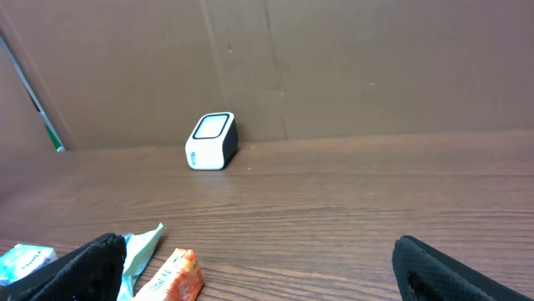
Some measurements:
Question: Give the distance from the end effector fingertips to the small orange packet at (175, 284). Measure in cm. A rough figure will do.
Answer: 22 cm

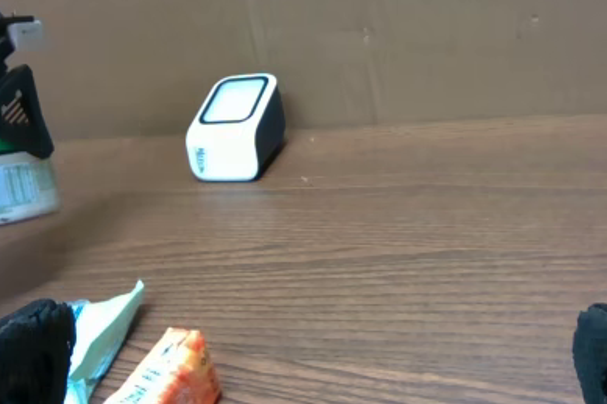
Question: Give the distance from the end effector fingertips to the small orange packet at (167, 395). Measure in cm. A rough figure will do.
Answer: 22 cm

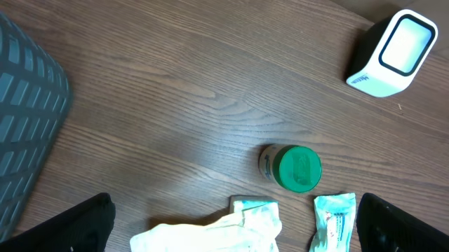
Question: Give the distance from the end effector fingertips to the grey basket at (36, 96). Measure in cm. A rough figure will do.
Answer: 24 cm

